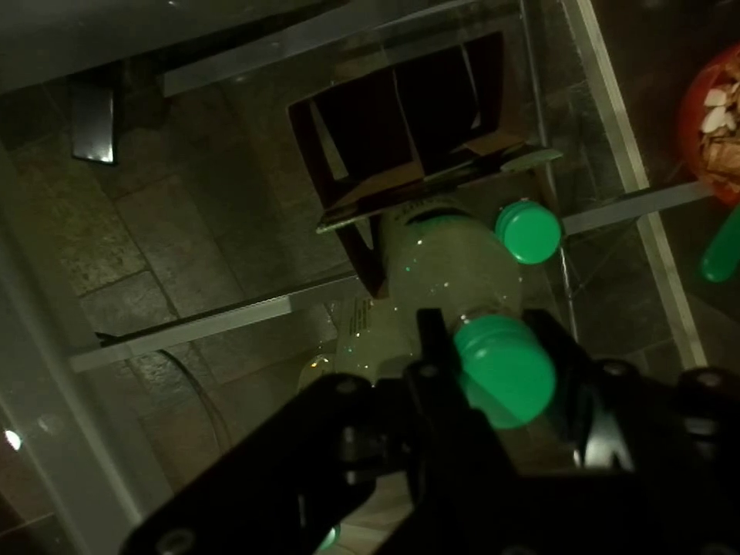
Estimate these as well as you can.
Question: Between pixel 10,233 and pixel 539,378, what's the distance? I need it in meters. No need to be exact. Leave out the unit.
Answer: 0.43

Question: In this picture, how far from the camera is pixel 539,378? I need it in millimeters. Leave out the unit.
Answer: 135

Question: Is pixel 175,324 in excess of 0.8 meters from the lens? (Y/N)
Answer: N

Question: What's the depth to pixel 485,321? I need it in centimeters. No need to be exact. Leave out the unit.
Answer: 15

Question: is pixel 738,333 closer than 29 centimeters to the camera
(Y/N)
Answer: N

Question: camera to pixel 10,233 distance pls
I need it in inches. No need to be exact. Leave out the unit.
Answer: 17

